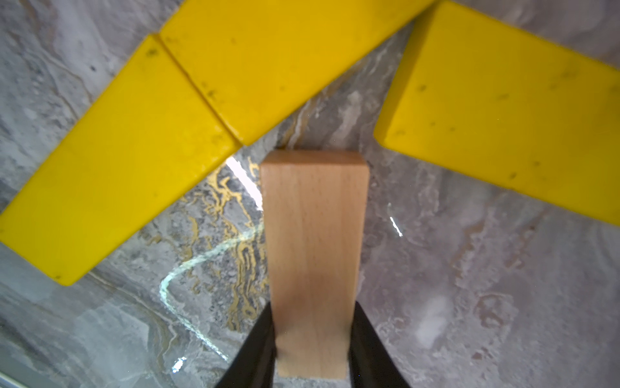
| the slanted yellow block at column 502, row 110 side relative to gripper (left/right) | Right |
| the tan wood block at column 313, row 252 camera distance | 7 centimeters |
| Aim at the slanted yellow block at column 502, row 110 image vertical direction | Up |
